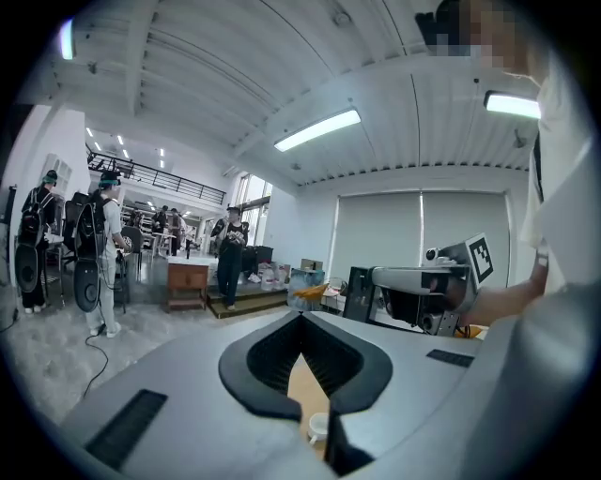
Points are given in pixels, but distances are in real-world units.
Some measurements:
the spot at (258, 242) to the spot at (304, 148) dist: 399 centimetres
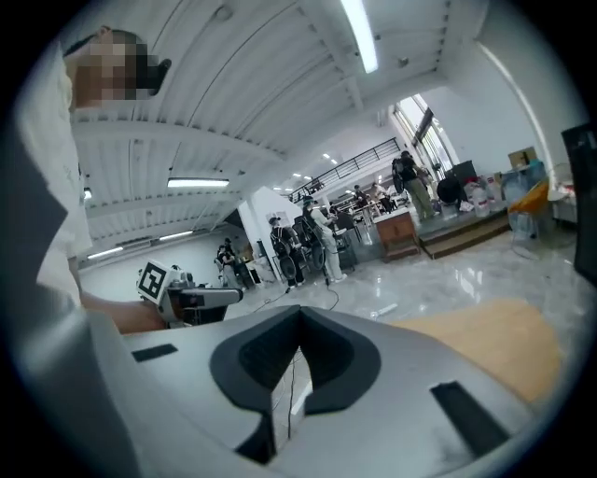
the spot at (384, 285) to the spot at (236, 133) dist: 325 centimetres
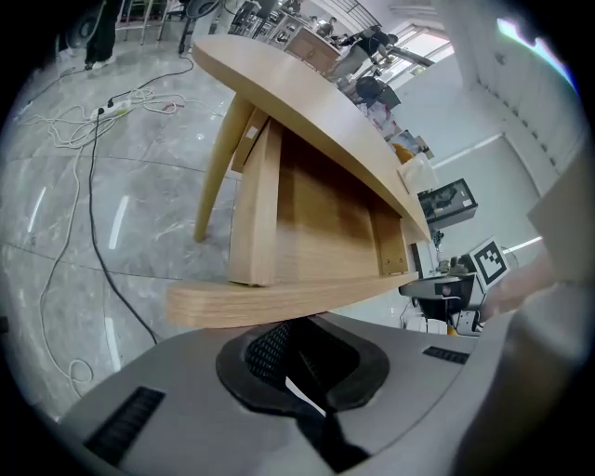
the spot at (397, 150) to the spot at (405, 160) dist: 21 centimetres
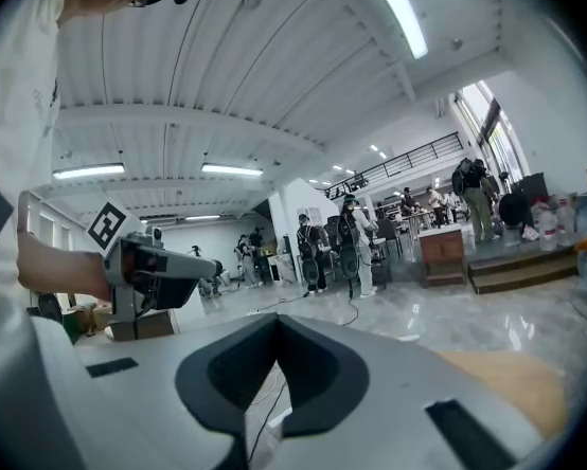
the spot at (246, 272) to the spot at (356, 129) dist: 459 centimetres
